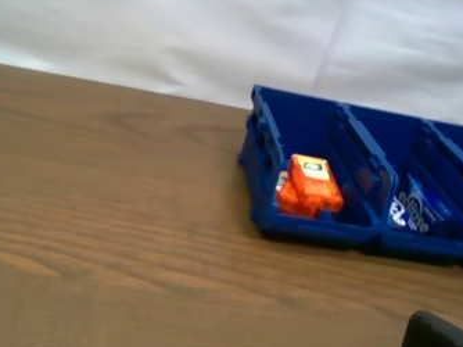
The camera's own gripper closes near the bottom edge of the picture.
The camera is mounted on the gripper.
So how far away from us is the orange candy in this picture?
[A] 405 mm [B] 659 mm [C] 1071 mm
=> A
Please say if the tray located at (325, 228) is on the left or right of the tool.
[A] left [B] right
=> B
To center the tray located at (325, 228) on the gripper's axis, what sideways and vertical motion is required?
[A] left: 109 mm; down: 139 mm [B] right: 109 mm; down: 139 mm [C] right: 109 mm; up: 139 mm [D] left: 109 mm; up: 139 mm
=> B
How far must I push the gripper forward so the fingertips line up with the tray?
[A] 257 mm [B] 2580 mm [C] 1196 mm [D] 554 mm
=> A
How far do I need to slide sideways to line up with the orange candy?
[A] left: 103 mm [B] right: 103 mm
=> B
